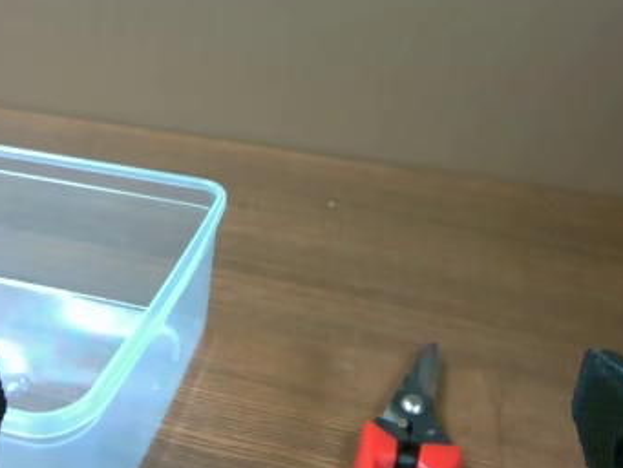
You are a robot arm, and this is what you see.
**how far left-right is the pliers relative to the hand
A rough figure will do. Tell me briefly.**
For the pliers: 6 cm right.

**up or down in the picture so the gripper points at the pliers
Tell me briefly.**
Looks like down.

